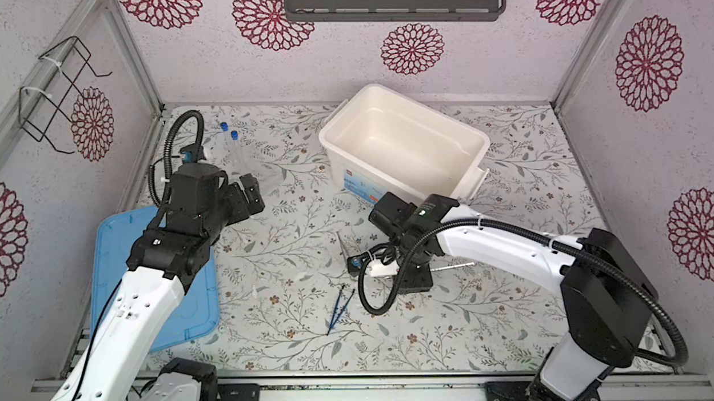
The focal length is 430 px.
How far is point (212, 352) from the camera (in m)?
0.821
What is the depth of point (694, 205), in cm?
81.8
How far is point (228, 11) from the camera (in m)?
1.044
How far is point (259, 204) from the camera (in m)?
0.723
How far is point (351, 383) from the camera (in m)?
0.786
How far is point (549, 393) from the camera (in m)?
0.651
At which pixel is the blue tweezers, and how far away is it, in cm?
(335, 315), 85.8 cm
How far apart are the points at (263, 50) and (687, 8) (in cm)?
93.5
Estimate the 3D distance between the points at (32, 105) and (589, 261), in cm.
88.2
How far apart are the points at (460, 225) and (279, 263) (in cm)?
48.5
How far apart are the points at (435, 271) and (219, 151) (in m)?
0.624
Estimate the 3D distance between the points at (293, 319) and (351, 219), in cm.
26.0
